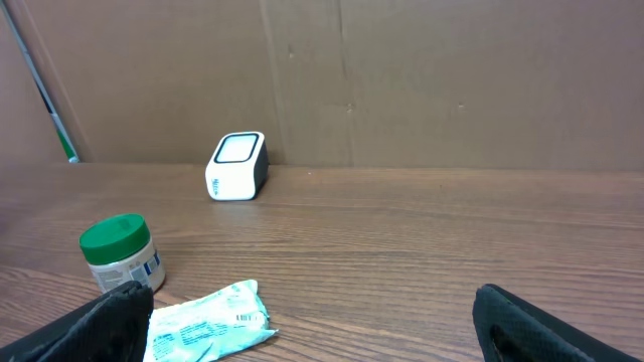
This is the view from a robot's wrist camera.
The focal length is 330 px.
<question>distance from camera to the jar near (121, 251)? Answer in centimeters. Tell me briefly.</question>
<answer>Estimated at 34.2 cm.</answer>
<question>which is nearer, the surface at (377, 280) or the cardboard wall near (403, 79)
Answer in a sentence.</question>
<answer>The surface at (377, 280) is closest.</answer>
<question>I'm trying to figure out if the surface at (212, 34) or the surface at (113, 269) is closer to the camera. Which? Tell me briefly.</question>
<answer>Closer: the surface at (113, 269)</answer>
